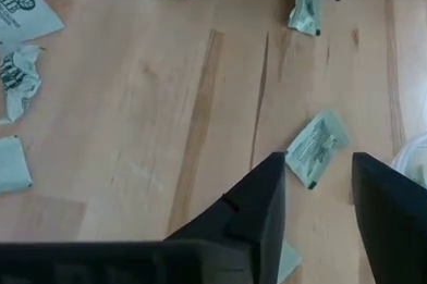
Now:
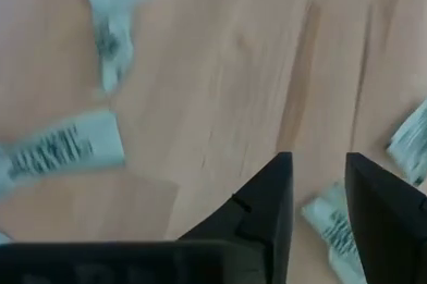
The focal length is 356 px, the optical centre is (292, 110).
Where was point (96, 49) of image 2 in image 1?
[0, 80]
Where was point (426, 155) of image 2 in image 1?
[318, 162]
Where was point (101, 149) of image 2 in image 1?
[6, 175]
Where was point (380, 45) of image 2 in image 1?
[277, 69]
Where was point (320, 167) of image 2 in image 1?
[223, 178]
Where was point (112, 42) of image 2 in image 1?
[17, 74]
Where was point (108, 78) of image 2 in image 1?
[13, 108]
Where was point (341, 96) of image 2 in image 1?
[242, 115]
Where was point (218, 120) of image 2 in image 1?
[125, 141]
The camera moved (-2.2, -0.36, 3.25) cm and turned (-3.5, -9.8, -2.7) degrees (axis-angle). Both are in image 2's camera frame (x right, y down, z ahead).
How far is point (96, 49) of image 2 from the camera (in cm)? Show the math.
Match in image 1: (0, 80)
Lens distortion: too large to triangulate
Depth: about 18.2 cm
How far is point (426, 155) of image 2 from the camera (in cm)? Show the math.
Match in image 1: (318, 162)
Lens distortion: small
Without the rotation = (318, 162) rotated by (3.5, 9.8, 2.7) degrees = (378, 144)
Parallax in x = 378 - 426 = -48 px
Pixels from centre = 378 - 292 = 86 px
Depth = (focal length * move right - pixels from centre * move ahead) / parallax = (356 * (-2.2) - 86 * 3.25) / (-48) = (-783.2 - 279.5) / (-48) = -1062.7 / (-48) = 22.1 cm
